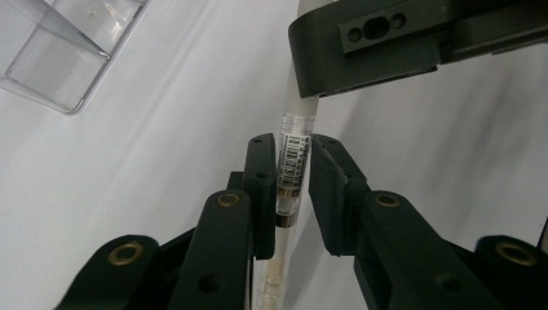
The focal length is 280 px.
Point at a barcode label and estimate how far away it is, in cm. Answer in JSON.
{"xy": [295, 144], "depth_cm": 8.6}
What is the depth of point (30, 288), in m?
0.153
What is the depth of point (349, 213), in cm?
7.9
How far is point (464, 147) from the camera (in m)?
0.157
